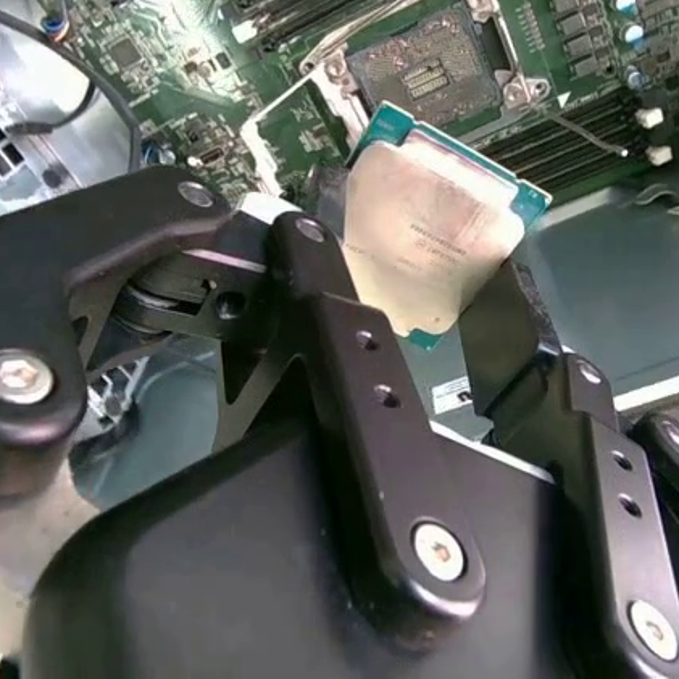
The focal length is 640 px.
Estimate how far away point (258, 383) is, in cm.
9.7
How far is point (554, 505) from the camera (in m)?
0.087
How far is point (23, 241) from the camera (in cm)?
7.8
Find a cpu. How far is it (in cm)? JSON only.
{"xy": [428, 236], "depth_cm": 14.5}
